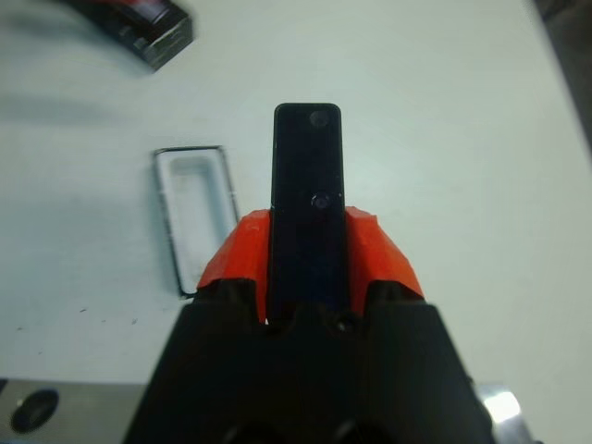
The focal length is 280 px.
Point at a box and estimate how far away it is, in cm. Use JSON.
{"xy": [197, 217], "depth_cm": 21.4}
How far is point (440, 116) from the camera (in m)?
0.322
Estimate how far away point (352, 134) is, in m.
0.277
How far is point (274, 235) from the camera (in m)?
0.104
